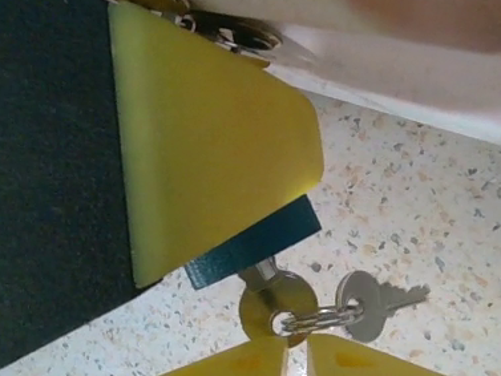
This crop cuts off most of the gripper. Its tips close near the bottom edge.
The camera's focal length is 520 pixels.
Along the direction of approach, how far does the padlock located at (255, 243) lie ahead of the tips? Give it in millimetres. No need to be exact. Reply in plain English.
7 mm or so.
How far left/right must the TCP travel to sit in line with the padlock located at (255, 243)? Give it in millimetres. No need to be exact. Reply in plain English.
About 7 mm left, I think.
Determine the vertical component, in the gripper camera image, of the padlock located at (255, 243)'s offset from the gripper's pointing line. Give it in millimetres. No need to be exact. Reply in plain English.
20 mm up.
